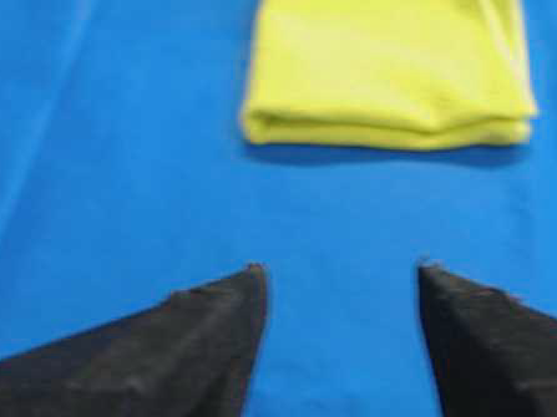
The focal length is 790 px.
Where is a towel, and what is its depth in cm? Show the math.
Pixel: (393, 54)
Endpoints: (253, 54), (526, 54)
Size in pixels = 526 - 253 = 273 px
Real size ≈ 14.7 cm
Distance = focal length * real size / size in pixels = 790 * 14.7 / 273 = 42.5 cm
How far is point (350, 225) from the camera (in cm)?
38.4
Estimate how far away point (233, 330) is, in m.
0.133
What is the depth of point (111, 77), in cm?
45.0
